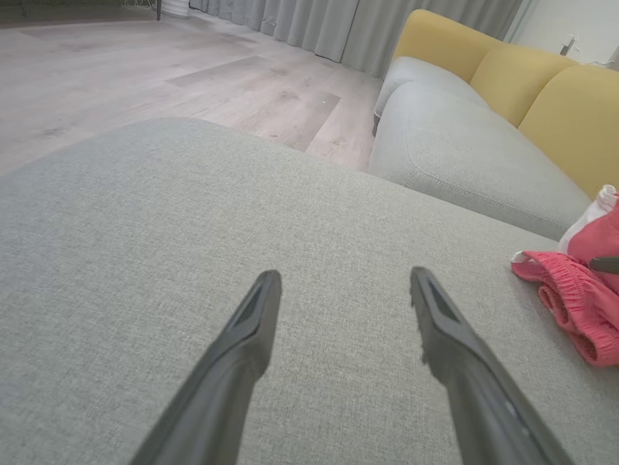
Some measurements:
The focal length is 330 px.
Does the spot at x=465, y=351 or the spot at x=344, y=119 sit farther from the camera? the spot at x=344, y=119
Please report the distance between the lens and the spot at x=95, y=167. 321 mm
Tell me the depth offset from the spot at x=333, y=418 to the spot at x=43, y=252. 49 mm
